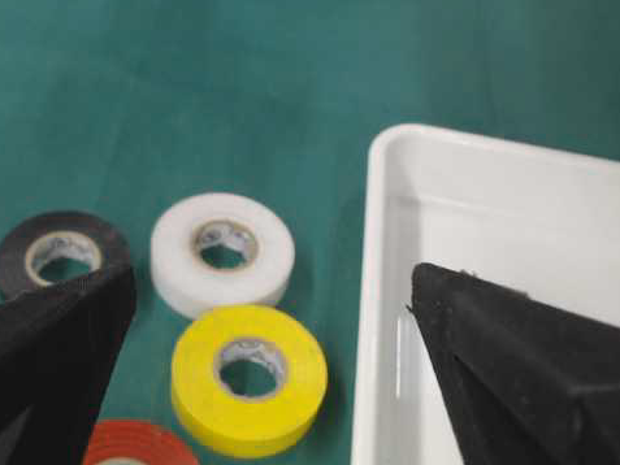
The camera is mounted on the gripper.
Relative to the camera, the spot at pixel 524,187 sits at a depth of 50.2 cm.
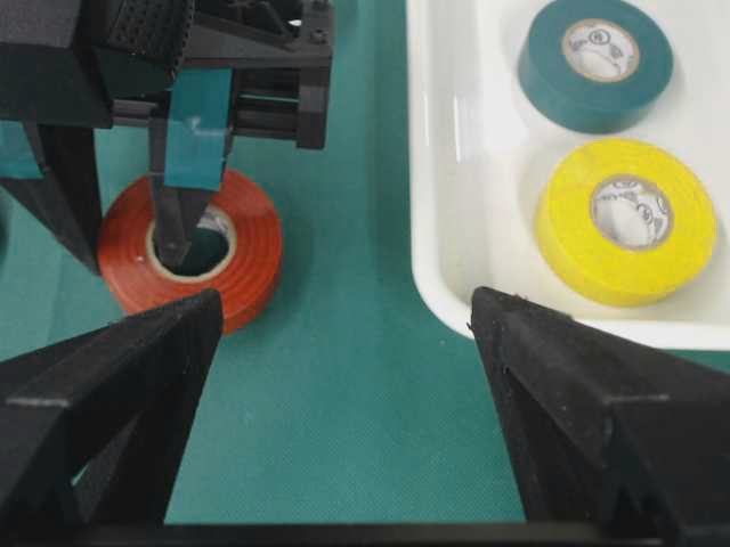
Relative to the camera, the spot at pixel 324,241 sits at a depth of 31.5 cm.
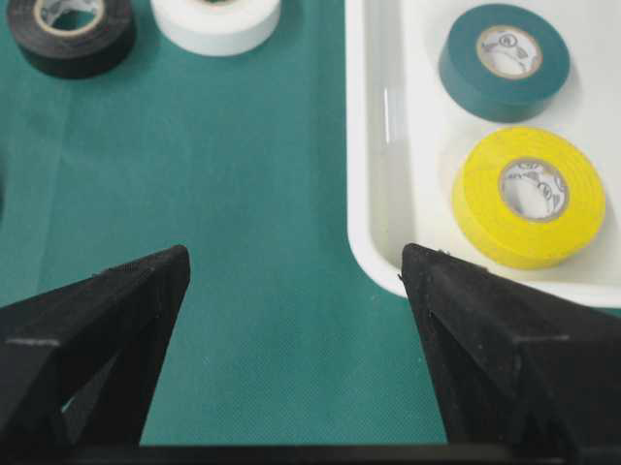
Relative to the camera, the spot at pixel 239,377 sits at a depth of 28.1 cm.
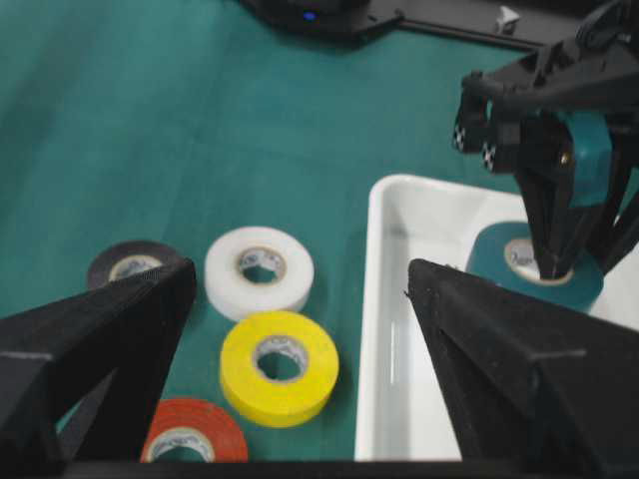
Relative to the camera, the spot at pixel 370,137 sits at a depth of 59.0 cm.
